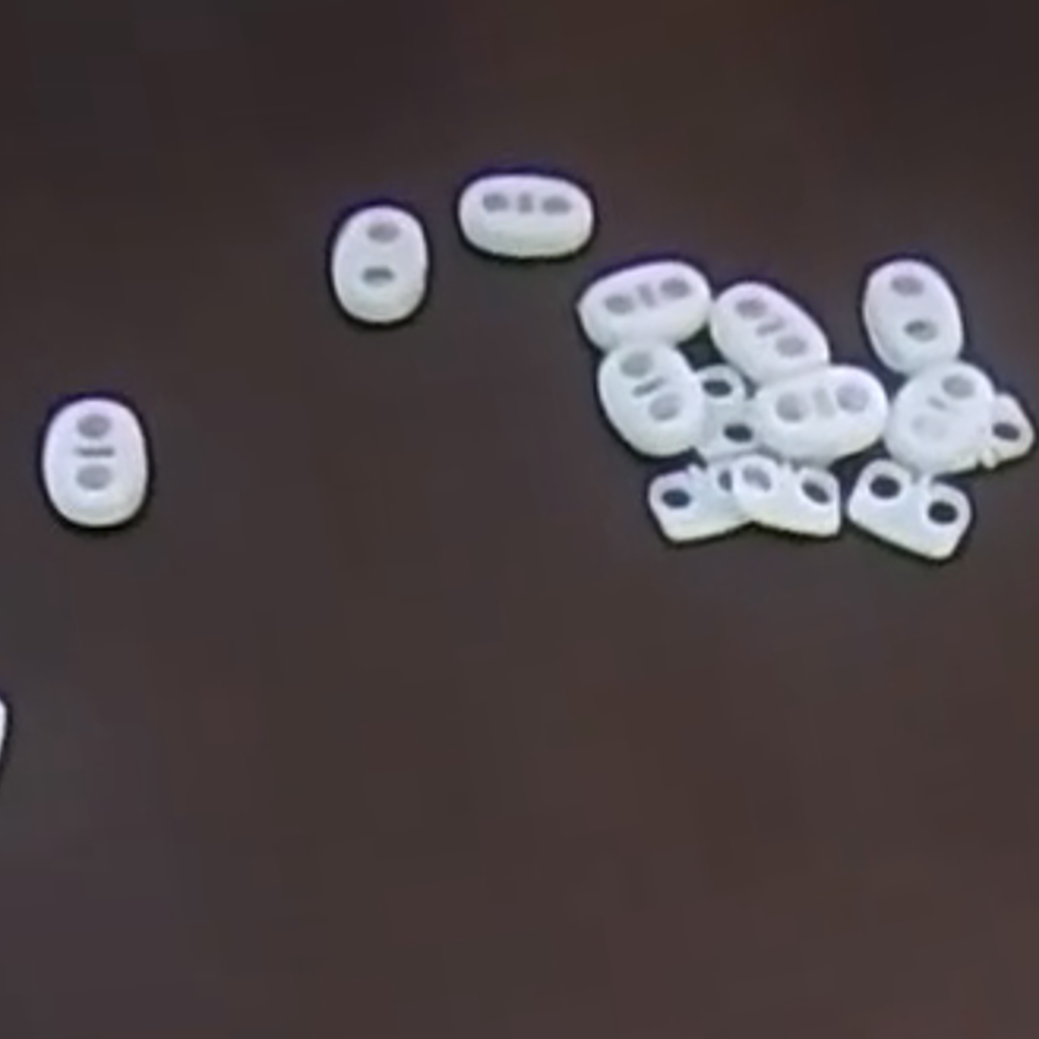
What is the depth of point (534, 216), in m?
0.374
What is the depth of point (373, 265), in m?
0.367
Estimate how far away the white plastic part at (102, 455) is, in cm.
34.6
